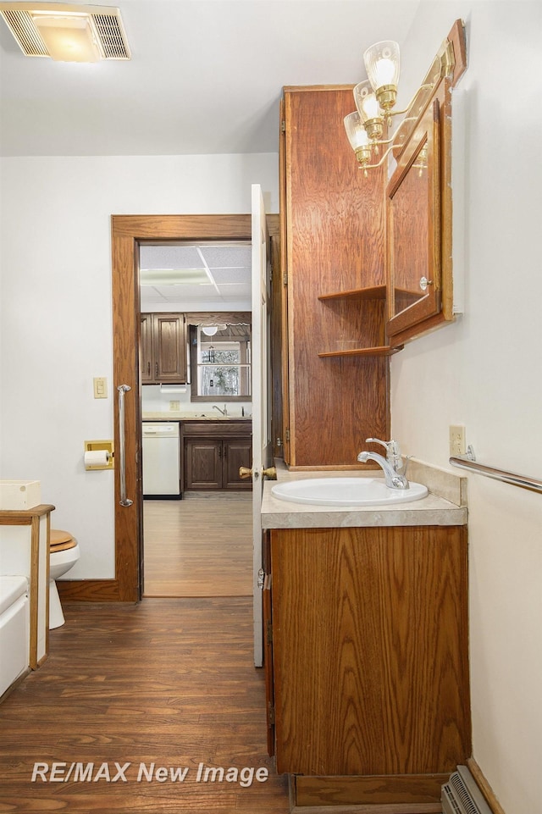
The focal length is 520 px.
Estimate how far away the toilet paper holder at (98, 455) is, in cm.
291.2
